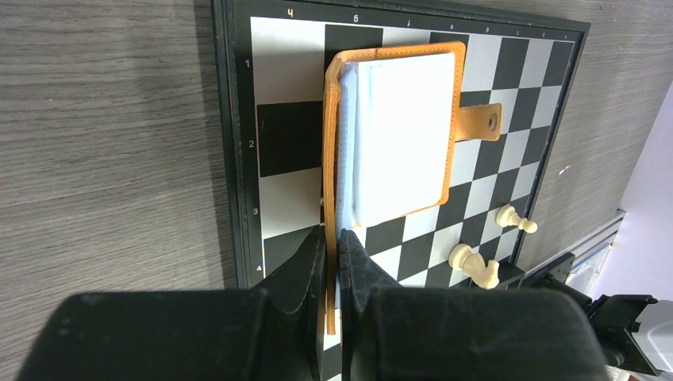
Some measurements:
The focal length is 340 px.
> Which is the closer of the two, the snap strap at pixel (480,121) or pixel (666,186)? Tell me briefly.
The snap strap at pixel (480,121) is closer to the camera.
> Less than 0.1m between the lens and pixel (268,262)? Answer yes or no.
No
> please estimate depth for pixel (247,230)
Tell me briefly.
0.175m or so.
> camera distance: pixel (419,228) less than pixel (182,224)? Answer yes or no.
No
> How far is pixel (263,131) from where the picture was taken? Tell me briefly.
Pixel (263,131) sits about 0.161m away.
